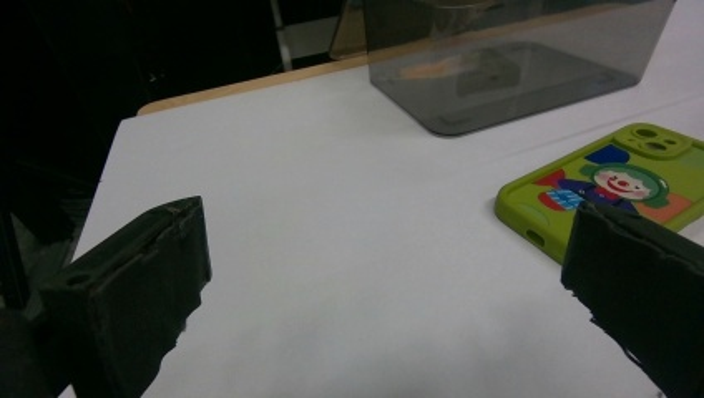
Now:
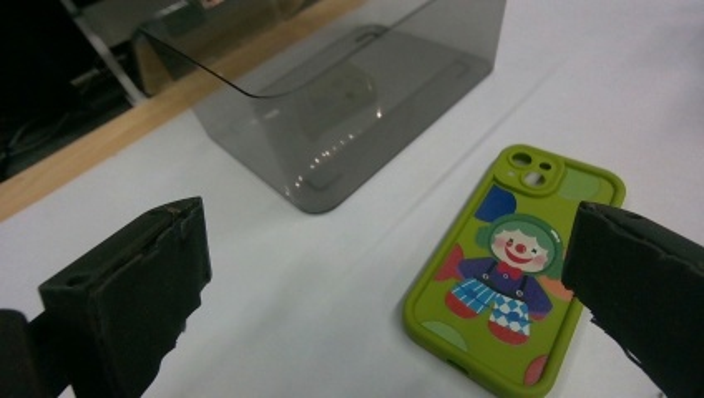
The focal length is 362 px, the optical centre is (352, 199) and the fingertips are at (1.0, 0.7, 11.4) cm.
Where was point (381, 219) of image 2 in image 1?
[495, 150]
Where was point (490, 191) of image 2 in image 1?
[605, 147]
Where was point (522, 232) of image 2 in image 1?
[628, 175]
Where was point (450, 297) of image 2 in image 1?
[544, 196]
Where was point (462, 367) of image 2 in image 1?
[540, 236]
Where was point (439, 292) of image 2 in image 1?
[534, 191]
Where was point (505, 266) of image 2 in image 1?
[603, 190]
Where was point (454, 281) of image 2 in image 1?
[550, 187]
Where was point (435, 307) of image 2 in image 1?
[528, 198]
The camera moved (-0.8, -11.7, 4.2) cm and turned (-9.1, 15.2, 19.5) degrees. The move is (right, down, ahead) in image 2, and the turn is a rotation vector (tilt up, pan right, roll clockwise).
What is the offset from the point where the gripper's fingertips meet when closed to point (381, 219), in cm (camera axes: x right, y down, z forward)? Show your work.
Same point in image 1: (495, 150)
Lens distortion: small
With the camera's turn undone = (495, 150) rotated by (9.1, -15.2, -19.5) degrees = (364, 66)
Disparity in y = 66 - 219 = -153 px
Pixels from centre = 66 - 199 = -133 px
Depth = (focal length * move down - pixels from centre * move ahead) / disparity = (362 * (-11.7) - (-133) * 4.2) / (-153) = (-4235.4 - (-558.6)) / (-153) = -3676.8 / (-153) = 24.0 cm
Right of the camera = (x - centre x) * depth / focal length = (381 - 352) * 24.0 / 362 = 1.9 cm
Down from the camera = (y - centre y) * depth / focal length = (219 - 199) * 24.0 / 362 = 1.3 cm
Offset = (right, down, depth) - fingertips = (1.9, 1.3, 24.0) - (1.0, 0.7, 11.4) = (0.9, 0.6, 12.6) cm
Between the fingers? no
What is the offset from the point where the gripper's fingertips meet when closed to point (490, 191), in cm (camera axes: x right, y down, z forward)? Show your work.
Same point in image 1: (605, 147)
Lens distortion: small
With the camera's turn undone = (605, 147) rotated by (9.1, -15.2, -19.5) degrees = (455, 37)
Disparity in y = 37 - 191 = -154 px
Pixels from centre = 37 - 199 = -162 px
Depth = (focal length * move down - pixels from centre * move ahead) / disparity = (362 * (-11.7) - (-162) * 4.2) / (-154) = (-4235.4 - (-680.4)) / (-154) = -3555 / (-154) = 23.1 cm
Right of the camera = (x - centre x) * depth / focal length = (490 - 352) * 23.1 / 362 = 8.8 cm
Down from the camera = (y - centre y) * depth / focal length = (191 - 199) * 23.1 / 362 = -0.5 cm
Offset = (right, down, depth) - fingertips = (8.8, -0.5, 23.1) - (1.0, 0.7, 11.4) = (7.8, -1.2, 11.7) cm
Between the fingers? no
